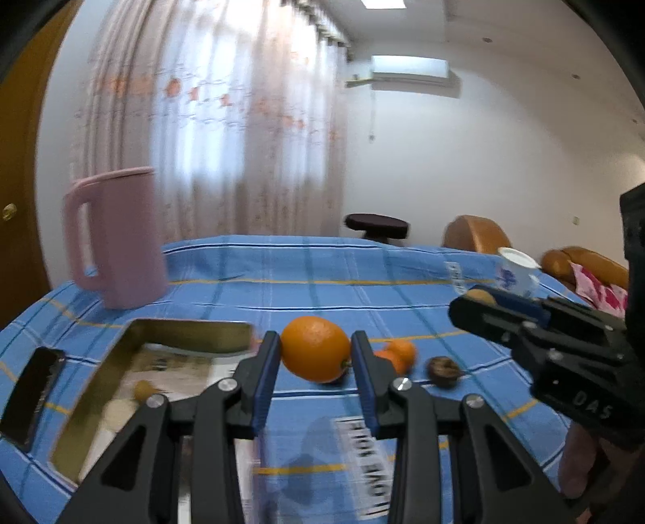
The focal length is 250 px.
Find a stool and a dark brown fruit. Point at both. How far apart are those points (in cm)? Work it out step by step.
Stool: at (377, 225), depth ≈ 203.7 cm
Dark brown fruit: at (444, 371), depth ≈ 21.8 cm
Gap in the image plane ≈ 65.9 cm
Depth gap = 203.7 - 21.8 = 181.9 cm
Distance = sqrt(gap in the image plane^2 + depth gap^2) = sqrt(65.9^2 + 181.9^2) = 193.5 cm
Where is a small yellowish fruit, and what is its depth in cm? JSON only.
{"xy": [142, 389], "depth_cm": 15.8}
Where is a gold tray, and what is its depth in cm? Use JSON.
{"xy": [190, 331], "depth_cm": 23.3}
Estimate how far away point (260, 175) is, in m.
1.37
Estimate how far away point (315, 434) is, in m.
0.17
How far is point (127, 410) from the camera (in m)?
0.13
